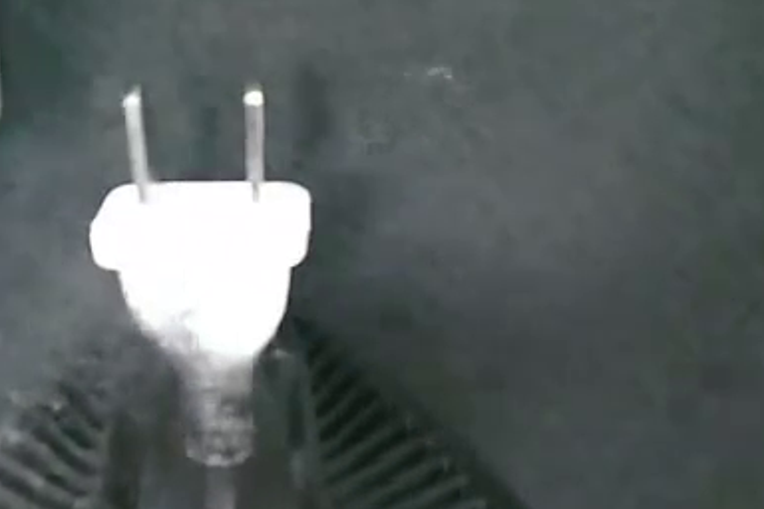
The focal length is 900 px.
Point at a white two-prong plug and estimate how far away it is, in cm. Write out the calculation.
Location: (201, 253)
Opposite edges: (90, 239), (288, 291)
Apparent span = √((288 − 90)² + (291 − 239)²) = 205 px
True span ≈ 2.5 cm
Depth = focal length × true span / apparent span = 900 × 2.5 / 205 = 11.0 cm
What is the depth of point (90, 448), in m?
0.10
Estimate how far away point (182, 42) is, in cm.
10.8
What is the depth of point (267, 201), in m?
0.11
